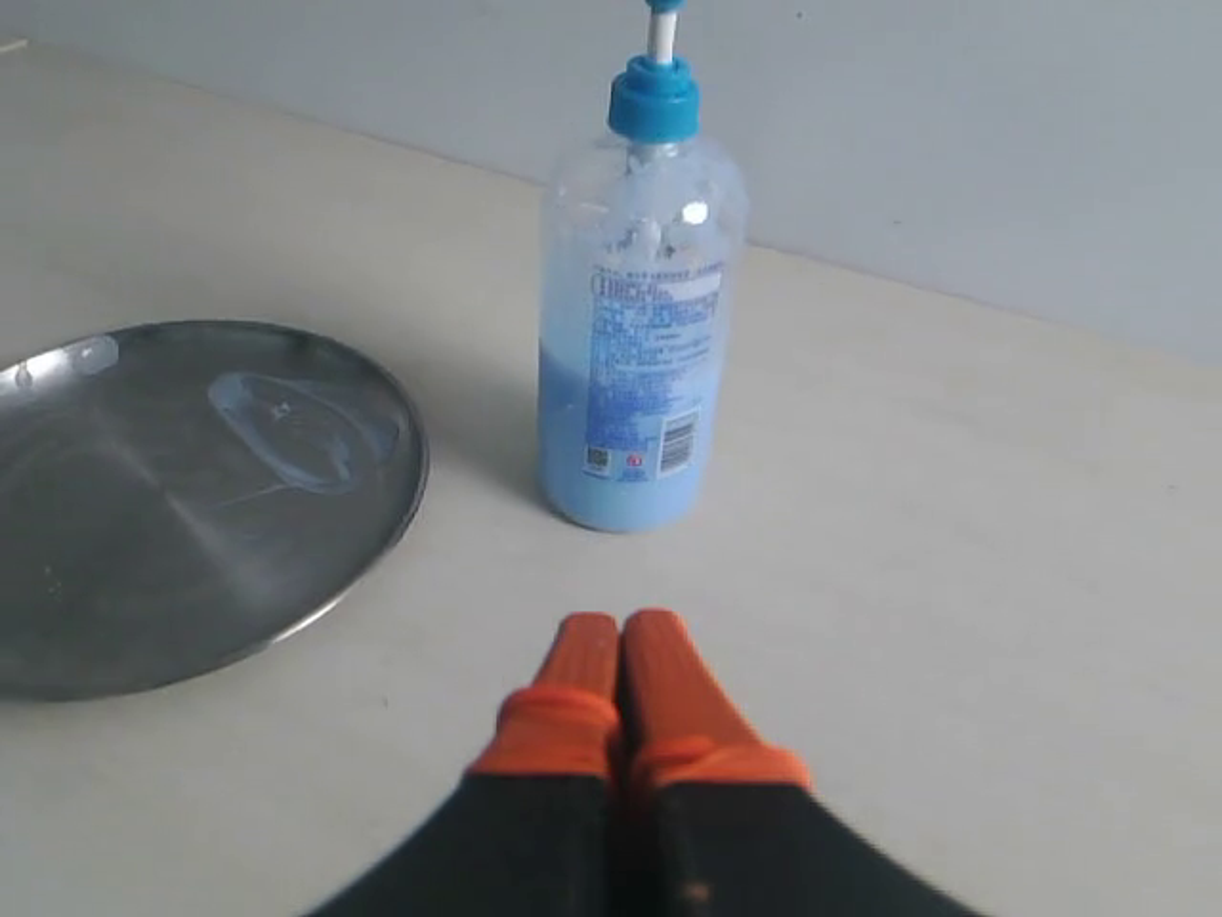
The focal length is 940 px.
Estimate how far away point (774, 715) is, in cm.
39.3
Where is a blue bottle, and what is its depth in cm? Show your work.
Location: (638, 384)
Edge pixels: (542, 251), (733, 278)
Apparent span = √((733 − 542)² + (278 − 251)²) = 193 px
Real span ≈ 8.1 cm
Distance = focal length × real span / apparent span = 940 × 8.1 / 193 = 39.5 cm
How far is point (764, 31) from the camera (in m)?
0.62
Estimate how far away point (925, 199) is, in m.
0.63
